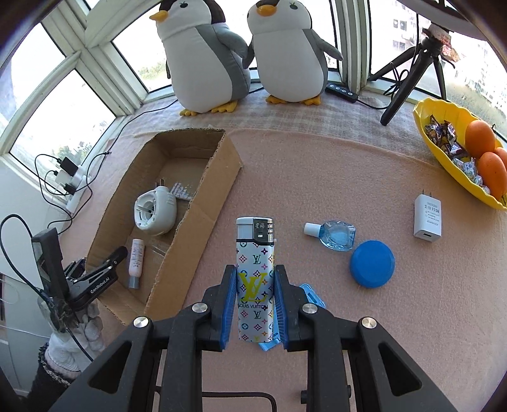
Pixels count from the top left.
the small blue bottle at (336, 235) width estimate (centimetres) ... 2.8
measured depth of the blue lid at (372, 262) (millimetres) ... 165
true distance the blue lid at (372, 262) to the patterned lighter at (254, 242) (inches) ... 5.2
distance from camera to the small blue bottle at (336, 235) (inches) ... 7.3
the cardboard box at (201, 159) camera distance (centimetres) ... 30.0
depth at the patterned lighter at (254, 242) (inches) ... 4.4
